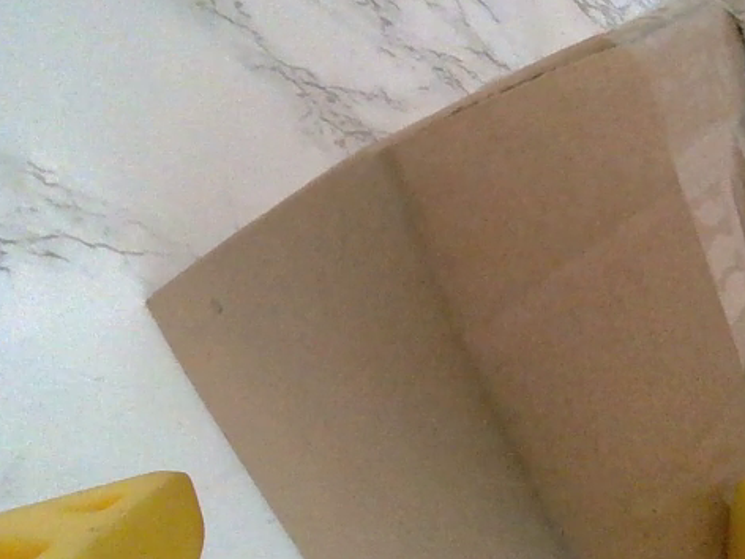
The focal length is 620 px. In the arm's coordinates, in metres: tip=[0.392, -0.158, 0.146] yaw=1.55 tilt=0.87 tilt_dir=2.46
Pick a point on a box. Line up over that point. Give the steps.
Box: pixel (551, 335)
Where the gripper would land: (460, 508)
Gap right in the picture: about -0.005 m (as if seen from straight overhead; perspective puts the point's pixel right of the landing spot)
Gap up in the picture: about 0.025 m
Picture right, in the arm's axes = (cos(yaw), sin(yaw)) = (cos(1.55), sin(1.55)) = (0.021, 1.000)
Picture up, in the arm's axes = (-sin(yaw), cos(yaw)) = (-1.000, 0.021)
Move = gap right * picture right + gap up * picture up = -0.005 * (0.021, 1.000) + 0.025 * (-1.000, 0.021) = (-0.025, -0.004) m
New position = tip + move = (0.392, -0.158) + (-0.025, -0.004) = (0.367, -0.162) m
Distance to move = sqrt((-0.025)^2 + (-0.004)^2) = 0.025 m
Lined up before moving (within 0.02 m)? 0.025 >= 0.02, so no
